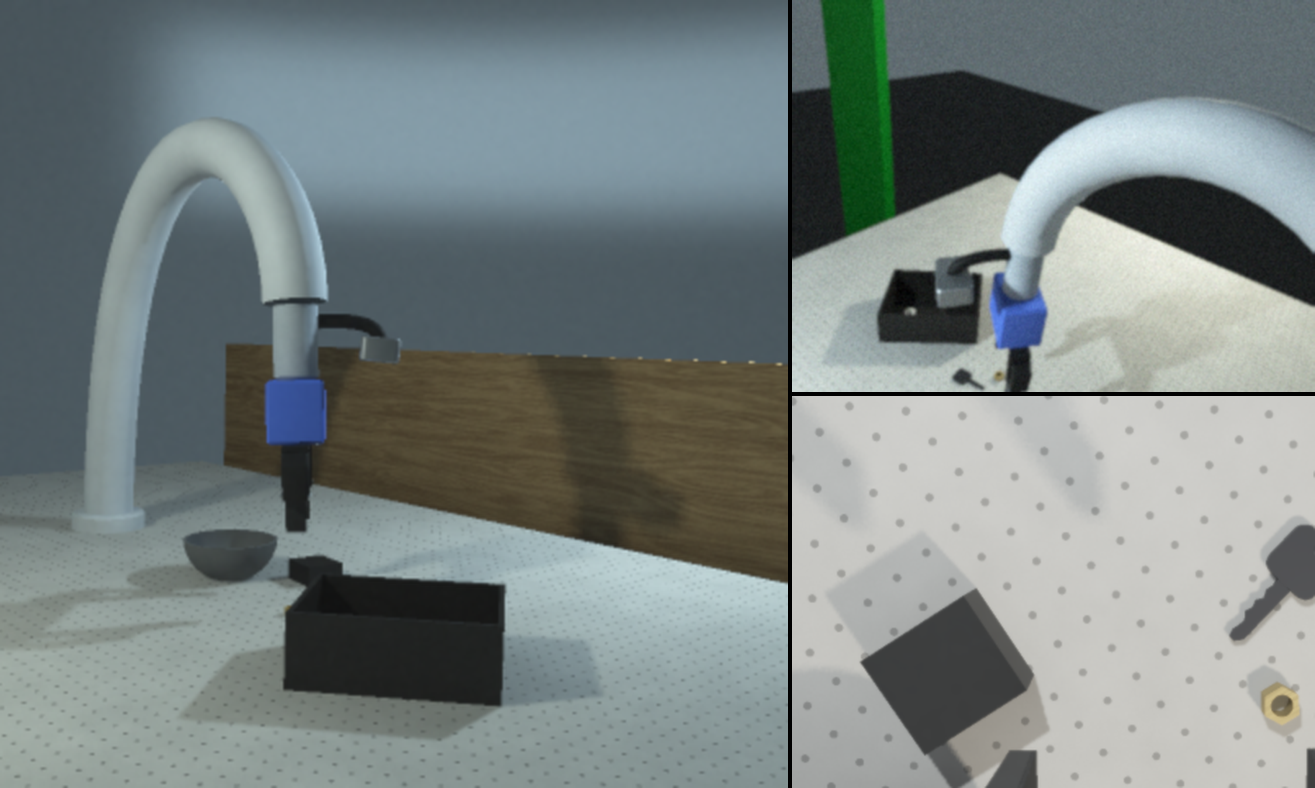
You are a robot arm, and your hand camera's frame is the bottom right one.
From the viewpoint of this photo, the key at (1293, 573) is 214 mm away.
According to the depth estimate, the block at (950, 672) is 213 mm from the camera.
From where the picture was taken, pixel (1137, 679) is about 228 mm away.
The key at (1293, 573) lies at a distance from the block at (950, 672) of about 128 mm.
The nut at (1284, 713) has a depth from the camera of 221 mm.
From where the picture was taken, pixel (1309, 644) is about 220 mm away.
